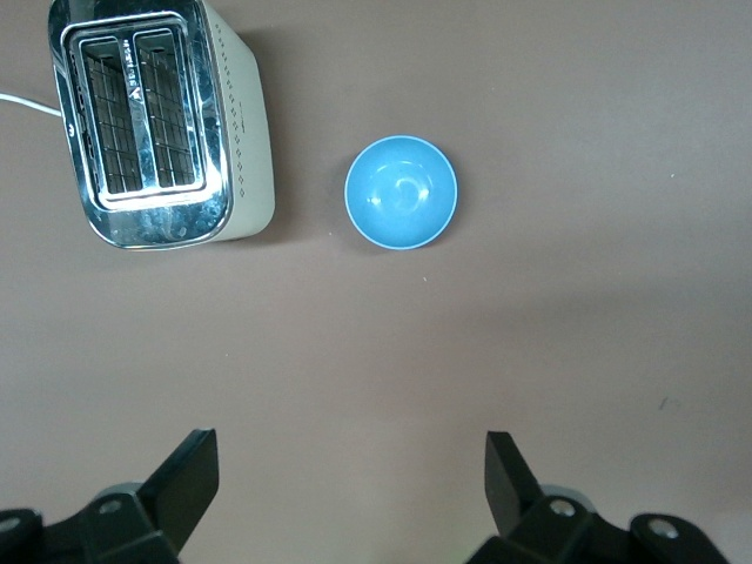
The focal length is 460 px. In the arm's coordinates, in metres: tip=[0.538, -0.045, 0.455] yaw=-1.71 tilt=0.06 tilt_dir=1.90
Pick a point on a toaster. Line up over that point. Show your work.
Toaster: at (160, 93)
Going straight down, the gripper lands at: (390, 293)
Gap right in the picture ≈ -0.213 m
Gap up in the picture ≈ 0.220 m
Picture right, in the arm's axes = (cos(yaw), sin(yaw)) = (cos(-1.71), sin(-1.71)) = (-0.139, -0.990)
Picture up, in the arm's axes = (-sin(yaw), cos(yaw)) = (0.990, -0.139)
Move = gap right × picture right + gap up × picture up = -0.213 × (-0.139, -0.990) + 0.220 × (0.990, -0.139) = (0.247, 0.180) m
Goal = tip + move = (0.538, -0.045) + (0.247, 0.180) = (0.785, 0.135) m
Length of the move = √(0.247² + 0.180²) = 0.306 m
Lined up already (within 0.02 m)? 0.306 ≥ 0.02, so no
